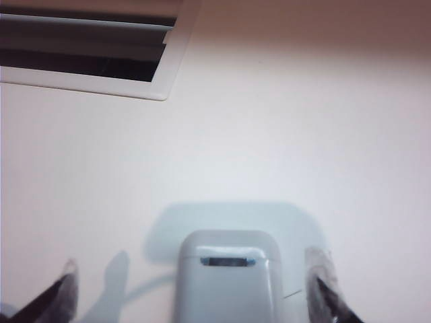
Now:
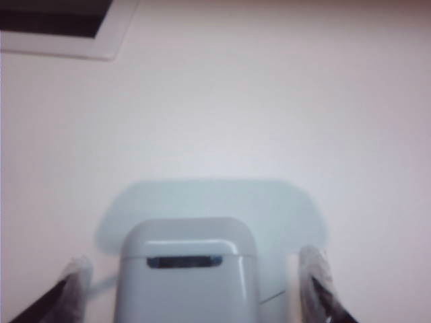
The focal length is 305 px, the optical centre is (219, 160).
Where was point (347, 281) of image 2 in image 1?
[351, 285]
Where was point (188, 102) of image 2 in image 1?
[226, 136]
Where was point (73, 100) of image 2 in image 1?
[136, 132]
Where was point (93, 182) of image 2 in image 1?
[153, 199]
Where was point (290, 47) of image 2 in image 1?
[310, 91]
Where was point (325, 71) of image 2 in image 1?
[339, 112]
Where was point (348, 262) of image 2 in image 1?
[353, 270]
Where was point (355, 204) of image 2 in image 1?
[360, 224]
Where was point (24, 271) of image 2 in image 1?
[103, 265]
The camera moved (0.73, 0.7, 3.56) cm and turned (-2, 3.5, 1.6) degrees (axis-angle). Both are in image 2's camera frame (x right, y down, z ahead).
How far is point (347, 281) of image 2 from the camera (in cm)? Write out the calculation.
Match in image 1: (351, 285)
Lens distortion: small
With the camera's turn undone = (351, 285) rotated by (2, -3.5, -1.6) degrees = (331, 267)
Parallax in x = 331 - 347 = -16 px
Pixels from centre = 331 - 219 = 112 px
Depth = (focal length * move right - pixels from centre * move ahead) / parallax = (305 * 0.73 - 112 * 3.56) / (-16) = (222.65 - 398.72) / (-16) = -176.07 / (-16) = 11.0 cm
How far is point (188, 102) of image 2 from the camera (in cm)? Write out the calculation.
Match in image 1: (226, 136)
Lens distortion: small
With the camera's turn undone = (226, 136) rotated by (2, -3.5, -1.6) degrees = (207, 125)
Parallax in y = 125 - 102 = 23 px
Pixels from centre = 125 - 160 = -35 px
Depth = (focal length * move down - pixels from centre * move ahead) / parallax = (305 * 0.7 - (-35) * 3.56) / 23 = (213.5 - (-124.6)) / 23 = 338.1 / 23 = 14.7 cm
